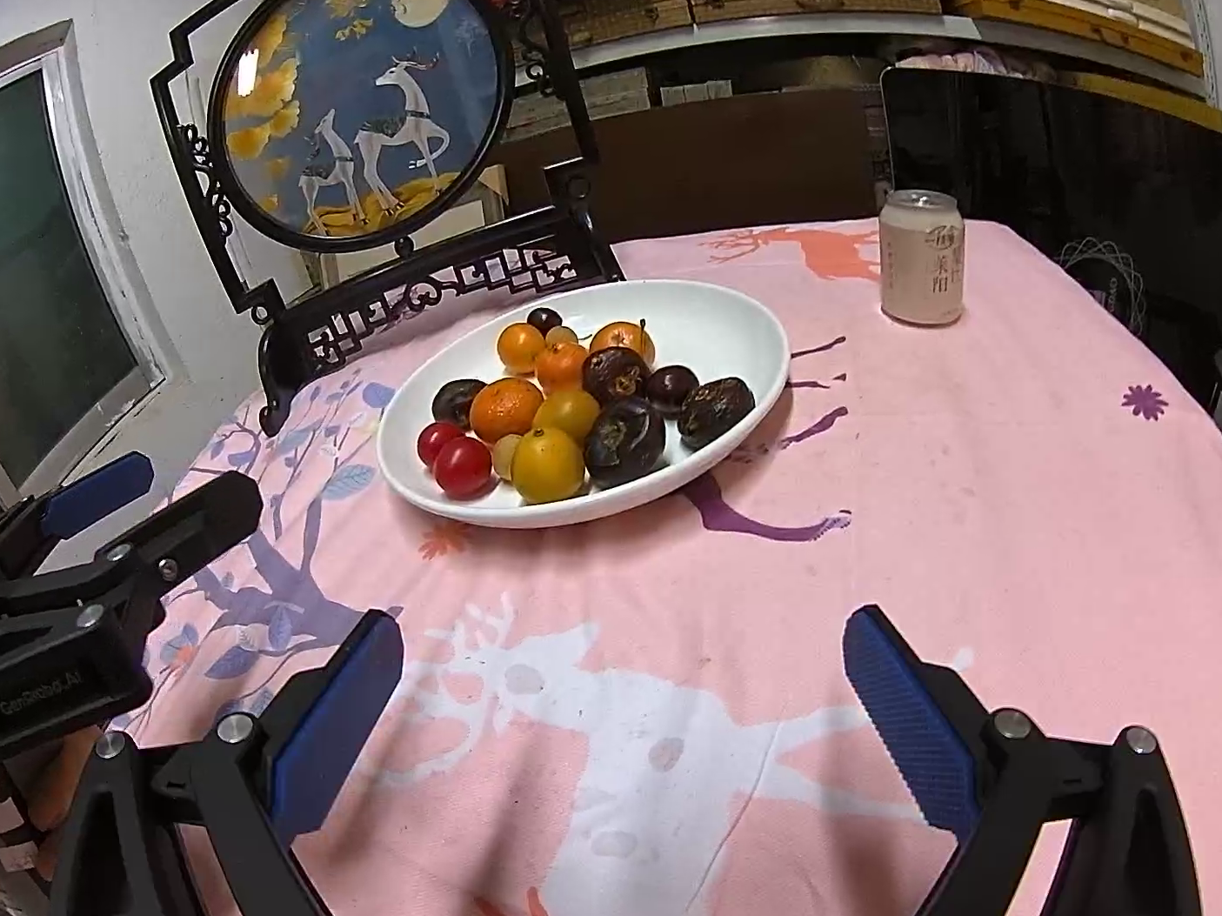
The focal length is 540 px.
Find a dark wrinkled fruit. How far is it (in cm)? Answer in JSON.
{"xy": [626, 440], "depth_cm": 24.8}
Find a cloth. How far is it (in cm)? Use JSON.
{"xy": [622, 793], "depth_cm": 15.2}
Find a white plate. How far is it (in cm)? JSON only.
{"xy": [713, 330], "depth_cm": 35.1}
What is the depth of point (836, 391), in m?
0.292
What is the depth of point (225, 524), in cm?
11.0
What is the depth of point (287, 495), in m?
0.345
